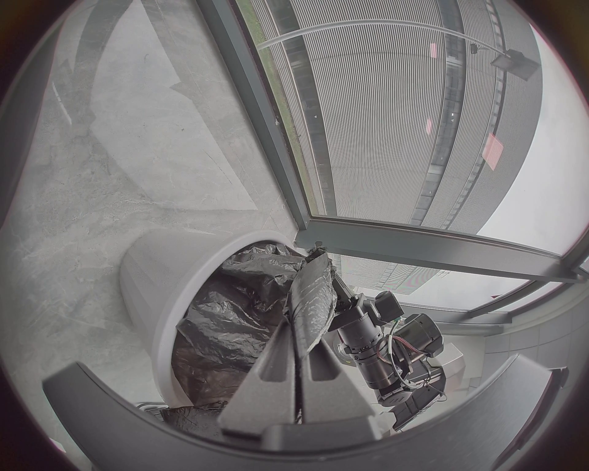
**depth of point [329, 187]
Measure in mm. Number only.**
656

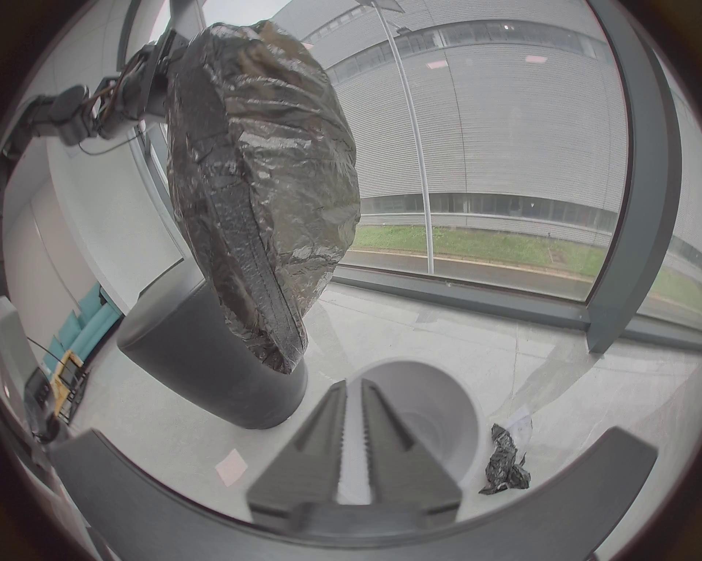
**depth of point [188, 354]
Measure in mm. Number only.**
244

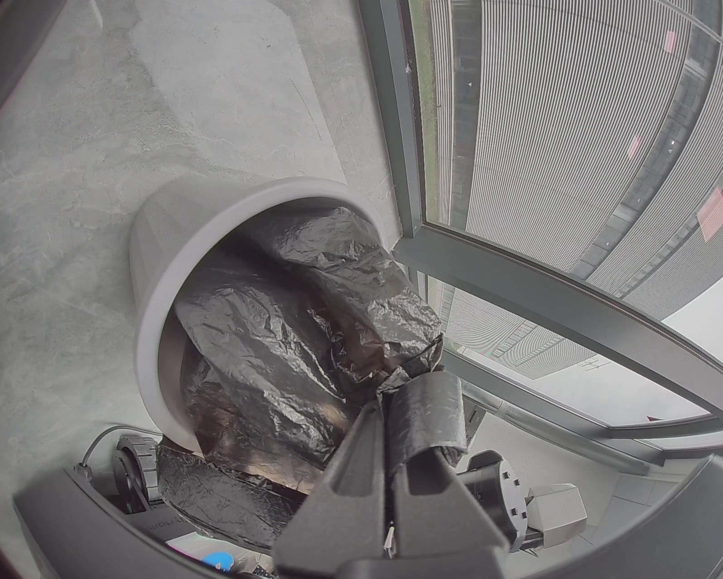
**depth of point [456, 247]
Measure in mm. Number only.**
735

